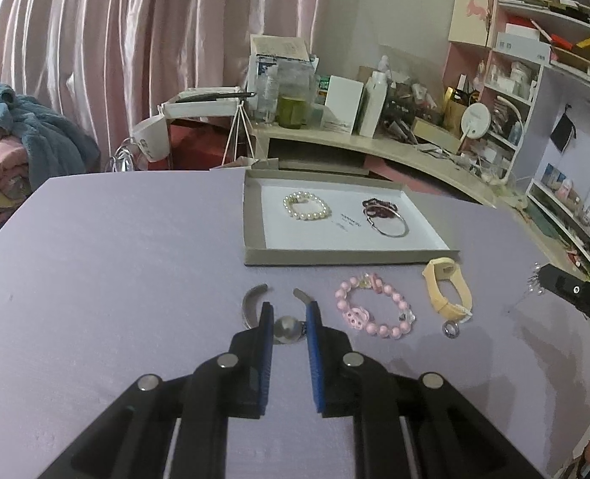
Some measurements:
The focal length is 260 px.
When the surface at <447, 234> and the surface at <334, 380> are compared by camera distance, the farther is the surface at <447, 234>.
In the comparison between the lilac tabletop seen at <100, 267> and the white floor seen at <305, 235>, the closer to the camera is the lilac tabletop.
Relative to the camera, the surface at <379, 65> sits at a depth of 933 mm.
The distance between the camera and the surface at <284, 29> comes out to 817 mm.
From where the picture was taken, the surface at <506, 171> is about 758 mm away.
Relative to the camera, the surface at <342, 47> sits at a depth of 891 mm.
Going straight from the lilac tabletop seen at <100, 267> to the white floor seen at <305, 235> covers 263 mm.
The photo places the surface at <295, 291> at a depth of 261 mm.
